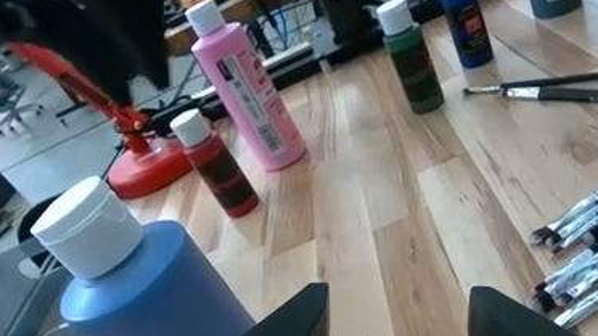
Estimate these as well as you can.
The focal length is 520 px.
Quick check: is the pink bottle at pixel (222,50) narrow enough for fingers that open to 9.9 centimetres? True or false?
true
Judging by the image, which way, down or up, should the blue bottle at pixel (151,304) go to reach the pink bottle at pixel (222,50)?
up
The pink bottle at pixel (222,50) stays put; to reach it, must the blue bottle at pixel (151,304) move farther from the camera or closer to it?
farther
